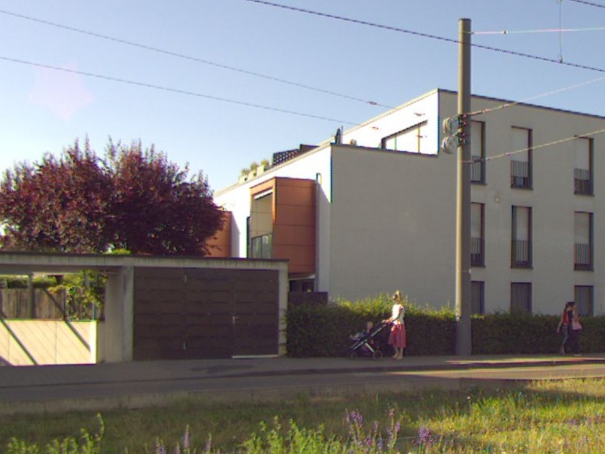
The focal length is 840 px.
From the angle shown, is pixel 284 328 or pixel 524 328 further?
pixel 524 328

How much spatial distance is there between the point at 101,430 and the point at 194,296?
12.9 m

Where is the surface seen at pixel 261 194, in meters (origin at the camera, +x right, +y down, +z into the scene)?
(-1.43, -1.11, 31.52)

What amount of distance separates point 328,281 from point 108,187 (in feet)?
25.3

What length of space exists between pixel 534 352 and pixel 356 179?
8.51 meters

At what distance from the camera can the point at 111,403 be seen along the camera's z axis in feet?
39.2

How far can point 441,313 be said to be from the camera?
25265 mm

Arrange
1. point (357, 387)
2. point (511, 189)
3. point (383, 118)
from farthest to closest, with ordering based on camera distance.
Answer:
point (383, 118) → point (511, 189) → point (357, 387)

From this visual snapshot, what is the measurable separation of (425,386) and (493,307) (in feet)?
42.5

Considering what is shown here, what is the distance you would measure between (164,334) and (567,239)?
1748 cm

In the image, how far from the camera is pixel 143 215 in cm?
2863

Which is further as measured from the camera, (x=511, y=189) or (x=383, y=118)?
(x=383, y=118)

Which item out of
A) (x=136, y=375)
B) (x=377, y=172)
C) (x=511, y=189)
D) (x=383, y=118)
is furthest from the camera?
(x=383, y=118)

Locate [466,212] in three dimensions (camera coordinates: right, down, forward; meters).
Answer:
(5.00, -0.43, 25.30)

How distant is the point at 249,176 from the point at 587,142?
1417cm

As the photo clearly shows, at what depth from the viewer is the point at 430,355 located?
74.4ft

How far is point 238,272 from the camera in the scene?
2301 cm

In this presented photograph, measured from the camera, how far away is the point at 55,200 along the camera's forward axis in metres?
29.7

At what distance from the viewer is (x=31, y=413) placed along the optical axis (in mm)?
11520

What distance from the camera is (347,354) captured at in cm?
2241

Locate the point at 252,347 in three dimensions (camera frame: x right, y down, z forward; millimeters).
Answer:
(-1319, 3131, 22944)

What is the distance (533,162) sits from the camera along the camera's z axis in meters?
31.9

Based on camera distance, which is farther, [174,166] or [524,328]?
[174,166]
